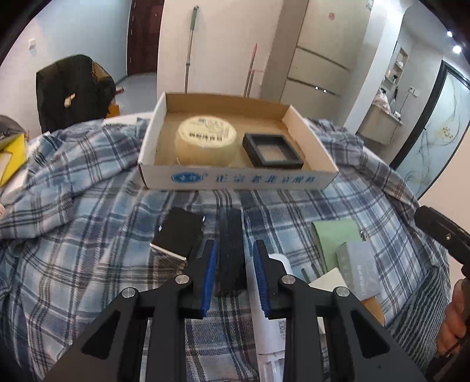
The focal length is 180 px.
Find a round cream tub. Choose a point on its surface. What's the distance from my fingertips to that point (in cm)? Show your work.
Where the fingertips would meet: at (234, 245), depth ≈ 13.1 cm
Round cream tub: at (205, 141), depth ≈ 17.4 cm
Ahead = object depth − fingertip depth = 17.4 − 13.1 = 4.3 cm
Right of the fingertips ≈ -2.9 cm
Down from the fingertips ≈ -9.2 cm
Straight-line distance = √(ahead² + right² + down²) = √(4.3² + (-2.9)² + (-9.2)²) = 10.6 cm
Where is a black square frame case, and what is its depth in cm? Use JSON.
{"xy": [271, 150], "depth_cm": 25.9}
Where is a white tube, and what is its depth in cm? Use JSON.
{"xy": [270, 323], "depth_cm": 10.6}
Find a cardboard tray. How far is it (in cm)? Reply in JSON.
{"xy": [235, 179], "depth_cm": 18.7}
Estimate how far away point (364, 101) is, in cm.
118.6
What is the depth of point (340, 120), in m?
1.421
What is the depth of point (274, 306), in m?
0.063
